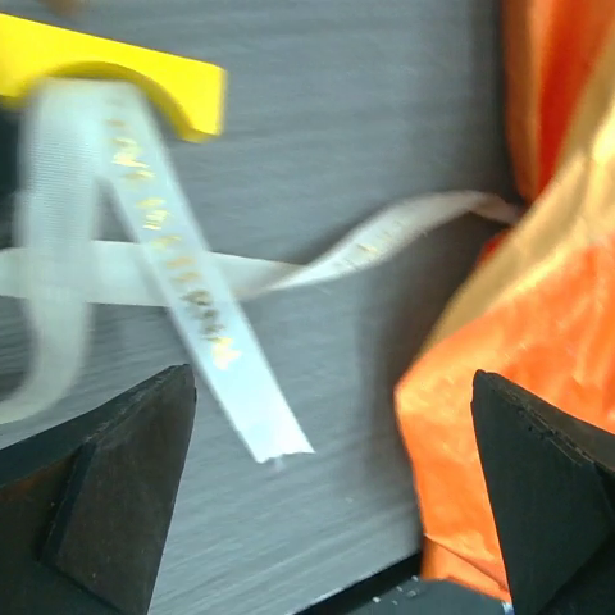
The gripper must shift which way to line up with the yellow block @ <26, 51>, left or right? left
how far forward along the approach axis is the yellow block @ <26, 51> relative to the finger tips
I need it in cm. approximately 9.2 cm
